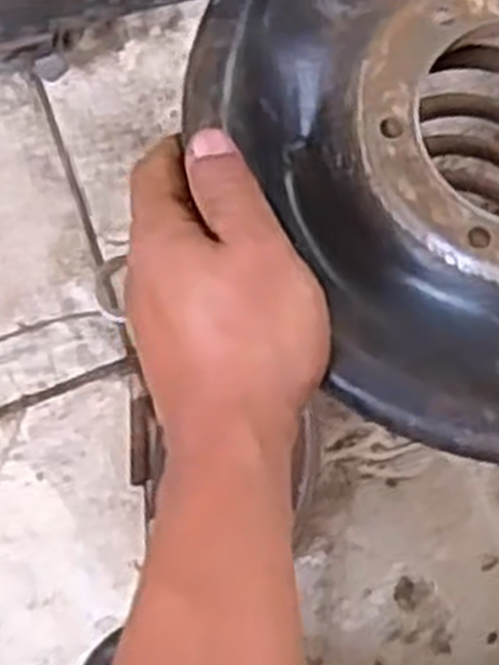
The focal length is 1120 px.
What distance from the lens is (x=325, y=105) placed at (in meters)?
0.454

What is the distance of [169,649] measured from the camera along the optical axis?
1.069 feet

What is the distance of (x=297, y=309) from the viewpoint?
38.7 cm

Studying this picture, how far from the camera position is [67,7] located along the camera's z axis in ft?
2.199

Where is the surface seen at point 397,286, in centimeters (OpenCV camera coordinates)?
(5.8, -1.8, 43.5)

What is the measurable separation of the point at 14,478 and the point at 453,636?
0.296 meters

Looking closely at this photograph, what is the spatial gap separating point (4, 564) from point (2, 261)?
0.200 meters

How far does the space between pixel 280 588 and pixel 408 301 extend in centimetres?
13.1

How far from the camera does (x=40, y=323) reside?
777 mm

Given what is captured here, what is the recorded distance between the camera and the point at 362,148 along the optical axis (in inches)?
17.28

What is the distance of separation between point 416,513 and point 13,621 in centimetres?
25.8

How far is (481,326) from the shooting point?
431mm

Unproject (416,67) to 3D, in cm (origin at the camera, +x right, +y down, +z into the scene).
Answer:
(6.8, -10.9, 44.8)

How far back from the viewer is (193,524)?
350 millimetres

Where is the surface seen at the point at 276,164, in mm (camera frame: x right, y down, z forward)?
(11, -69, 454)

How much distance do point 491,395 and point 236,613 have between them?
0.129 m

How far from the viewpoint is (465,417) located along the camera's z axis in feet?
1.313

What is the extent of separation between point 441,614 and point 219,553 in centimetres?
39.5
